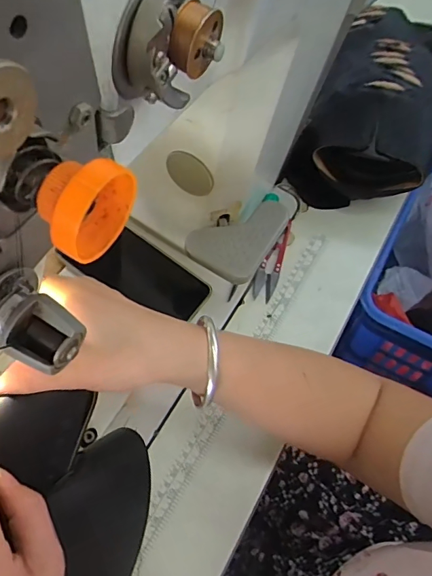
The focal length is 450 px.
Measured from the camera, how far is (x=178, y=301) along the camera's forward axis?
0.544 meters

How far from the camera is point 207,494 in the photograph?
0.401 m

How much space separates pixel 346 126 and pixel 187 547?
0.470 m

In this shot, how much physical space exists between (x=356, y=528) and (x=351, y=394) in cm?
26.5

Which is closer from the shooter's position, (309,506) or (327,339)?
(327,339)

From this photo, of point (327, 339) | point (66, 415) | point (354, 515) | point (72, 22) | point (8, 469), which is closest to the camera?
point (72, 22)

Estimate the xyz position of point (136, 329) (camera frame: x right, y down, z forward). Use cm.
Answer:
(-4.8, 2.5, 26.8)

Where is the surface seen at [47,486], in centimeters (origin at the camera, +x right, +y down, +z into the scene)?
(-10.0, 11.8, 26.6)

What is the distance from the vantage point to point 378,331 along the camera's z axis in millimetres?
654

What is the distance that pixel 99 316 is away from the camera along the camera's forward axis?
25.8 centimetres

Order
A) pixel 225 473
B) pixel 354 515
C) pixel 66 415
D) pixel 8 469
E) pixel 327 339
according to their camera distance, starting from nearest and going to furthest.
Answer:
1. pixel 8 469
2. pixel 66 415
3. pixel 225 473
4. pixel 327 339
5. pixel 354 515

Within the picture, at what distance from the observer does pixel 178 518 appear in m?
0.391

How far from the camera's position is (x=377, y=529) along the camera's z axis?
0.515m

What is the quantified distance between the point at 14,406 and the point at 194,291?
293 mm

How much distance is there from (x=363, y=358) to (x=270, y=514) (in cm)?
30.4

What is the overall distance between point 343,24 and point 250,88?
0.141m

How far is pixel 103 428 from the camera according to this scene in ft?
1.379

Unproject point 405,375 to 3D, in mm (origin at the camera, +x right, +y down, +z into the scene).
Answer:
(310, 144, 732)

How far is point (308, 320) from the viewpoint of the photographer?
0.491 metres

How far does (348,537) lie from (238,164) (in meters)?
0.434

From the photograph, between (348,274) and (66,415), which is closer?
(66,415)

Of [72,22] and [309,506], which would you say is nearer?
[72,22]

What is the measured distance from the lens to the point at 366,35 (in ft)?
1.886
